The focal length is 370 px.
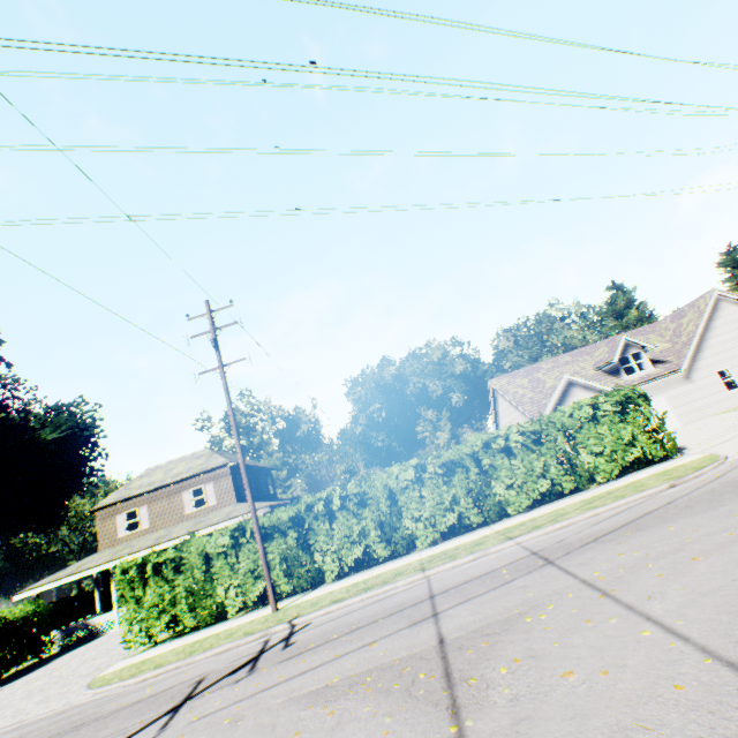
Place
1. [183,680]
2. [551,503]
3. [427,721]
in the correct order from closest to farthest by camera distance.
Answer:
[427,721] → [183,680] → [551,503]

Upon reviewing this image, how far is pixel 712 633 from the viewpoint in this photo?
13.3ft

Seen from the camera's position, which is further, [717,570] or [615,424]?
[615,424]

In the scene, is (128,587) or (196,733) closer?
(196,733)

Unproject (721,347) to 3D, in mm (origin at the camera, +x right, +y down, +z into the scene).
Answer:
(24091, -1459, 25234)

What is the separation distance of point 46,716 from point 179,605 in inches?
165

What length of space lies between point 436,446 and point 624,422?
80.5 ft

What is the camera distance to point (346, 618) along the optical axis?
9.12 m

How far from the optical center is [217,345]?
14852mm

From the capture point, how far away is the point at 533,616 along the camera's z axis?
5867 millimetres

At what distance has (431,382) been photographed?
245 feet

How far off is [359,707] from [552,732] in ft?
8.92

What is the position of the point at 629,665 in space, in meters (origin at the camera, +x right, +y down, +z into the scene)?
(2.82, 3.22, 4.00)

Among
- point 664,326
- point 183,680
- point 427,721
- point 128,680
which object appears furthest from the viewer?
point 664,326

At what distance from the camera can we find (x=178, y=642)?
1252 centimetres

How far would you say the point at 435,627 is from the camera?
6.75 metres

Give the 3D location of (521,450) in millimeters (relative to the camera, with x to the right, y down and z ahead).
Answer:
(5939, 3160, 14344)

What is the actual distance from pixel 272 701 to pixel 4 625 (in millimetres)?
23547

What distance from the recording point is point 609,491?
480 inches

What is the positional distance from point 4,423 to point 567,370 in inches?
2193

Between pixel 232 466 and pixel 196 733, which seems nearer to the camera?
pixel 196 733

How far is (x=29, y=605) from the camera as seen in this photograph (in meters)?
20.9

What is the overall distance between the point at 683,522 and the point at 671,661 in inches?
194
